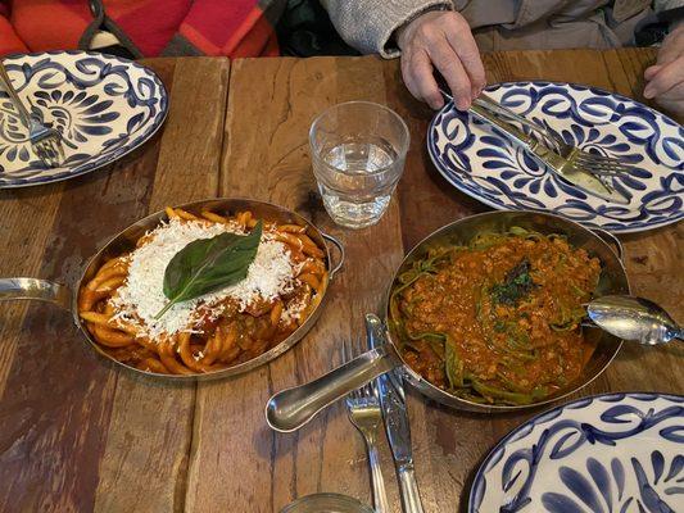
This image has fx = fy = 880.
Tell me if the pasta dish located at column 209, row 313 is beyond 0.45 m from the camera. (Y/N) Y.
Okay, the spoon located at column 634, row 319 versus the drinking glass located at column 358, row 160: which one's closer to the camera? Going with the spoon.
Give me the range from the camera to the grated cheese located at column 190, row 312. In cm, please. Roughly 62.1 cm.
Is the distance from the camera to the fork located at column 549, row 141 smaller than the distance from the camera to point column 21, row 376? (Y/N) N.
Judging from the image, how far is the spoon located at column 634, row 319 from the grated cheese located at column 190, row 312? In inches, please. That's roughly 12.3 in.
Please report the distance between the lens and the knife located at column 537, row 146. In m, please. The knife located at column 537, row 146 sits about 0.746 m away.
